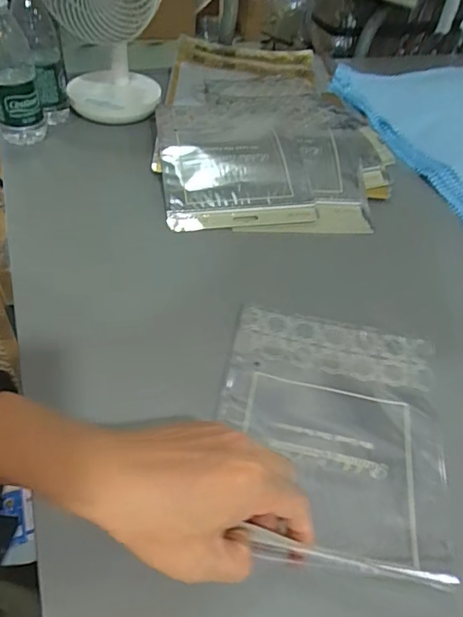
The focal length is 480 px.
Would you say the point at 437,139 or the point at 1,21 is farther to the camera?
the point at 437,139

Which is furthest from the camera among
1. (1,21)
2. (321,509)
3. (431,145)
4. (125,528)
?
(431,145)

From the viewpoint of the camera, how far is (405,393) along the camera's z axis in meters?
0.409

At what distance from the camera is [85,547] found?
309 millimetres

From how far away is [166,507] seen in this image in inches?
9.77

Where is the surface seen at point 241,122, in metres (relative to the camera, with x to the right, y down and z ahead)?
(0.014, -0.268, 0.685)

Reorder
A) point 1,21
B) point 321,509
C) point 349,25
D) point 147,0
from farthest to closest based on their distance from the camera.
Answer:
1. point 349,25
2. point 147,0
3. point 1,21
4. point 321,509

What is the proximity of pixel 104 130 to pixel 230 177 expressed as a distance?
231 mm

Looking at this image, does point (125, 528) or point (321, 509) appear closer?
point (125, 528)

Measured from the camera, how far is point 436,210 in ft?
1.973

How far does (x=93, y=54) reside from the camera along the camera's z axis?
67.3 cm

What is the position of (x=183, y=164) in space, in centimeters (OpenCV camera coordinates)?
(-5.9, -17.8, 59.0)

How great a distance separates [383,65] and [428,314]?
715mm

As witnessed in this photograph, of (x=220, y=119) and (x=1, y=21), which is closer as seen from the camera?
(x=1, y=21)

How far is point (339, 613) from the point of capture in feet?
0.971

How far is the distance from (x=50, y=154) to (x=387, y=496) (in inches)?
22.33

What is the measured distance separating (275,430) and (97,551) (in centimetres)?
15.4

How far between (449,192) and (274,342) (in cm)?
36.9

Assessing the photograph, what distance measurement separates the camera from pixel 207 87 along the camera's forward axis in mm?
736

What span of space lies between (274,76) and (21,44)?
1.396 feet

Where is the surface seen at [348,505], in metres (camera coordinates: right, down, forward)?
(0.084, 0.142, 0.344)

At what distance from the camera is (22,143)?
0.616m

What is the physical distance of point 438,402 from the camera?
0.405 meters
